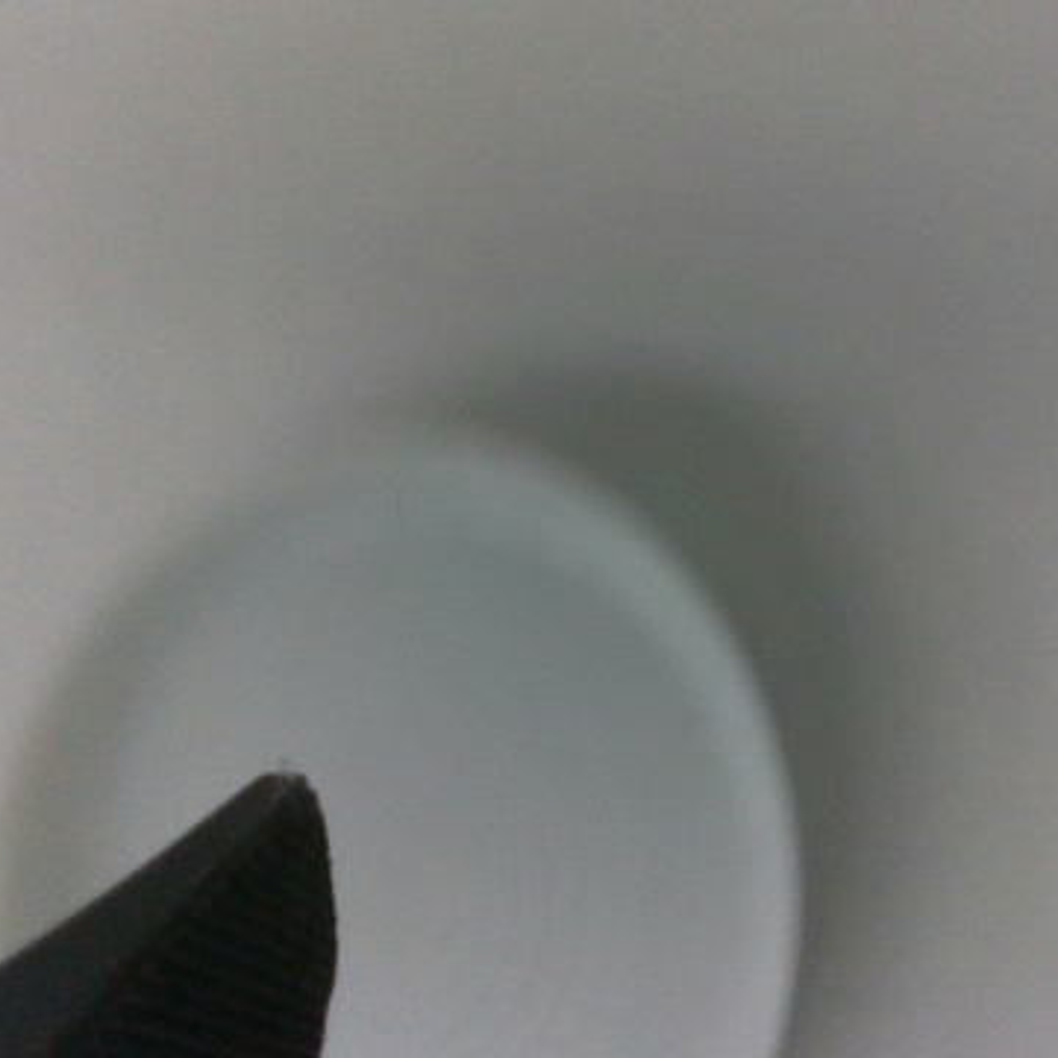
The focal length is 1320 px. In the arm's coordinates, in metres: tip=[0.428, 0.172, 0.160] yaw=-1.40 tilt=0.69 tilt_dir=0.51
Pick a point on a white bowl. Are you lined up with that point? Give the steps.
White bowl: pixel (424, 768)
Where the gripper would land if it went straight down: (893, 920)
Error right in the picture ≈ -0.099 m
Error up in the picture ≈ 0.031 m
Picture right, in the arm's axes = (cos(yaw), sin(yaw)) = (cos(-1.40), sin(-1.40)) = (0.170, -0.985)
Picture up, in the arm's axes = (-sin(yaw), cos(yaw)) = (0.985, 0.170)
Move = error right × picture right + error up × picture up = -0.099 × (0.170, -0.985) + 0.031 × (0.985, 0.170) = (0.014, 0.103) m
Target = tip + move = (0.428, 0.172) + (0.014, 0.103) = (0.442, 0.275) m
Distance to move = √(0.014² + 0.103²) = 0.104 m
Lined up (within 0.02 m)? 0.104 ≥ 0.02, so no
